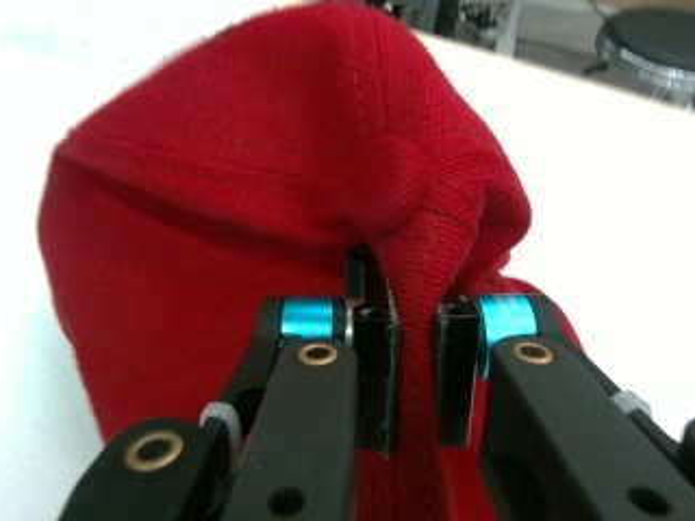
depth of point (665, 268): 25 centimetres
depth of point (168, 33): 40 centimetres
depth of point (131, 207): 15 centimetres
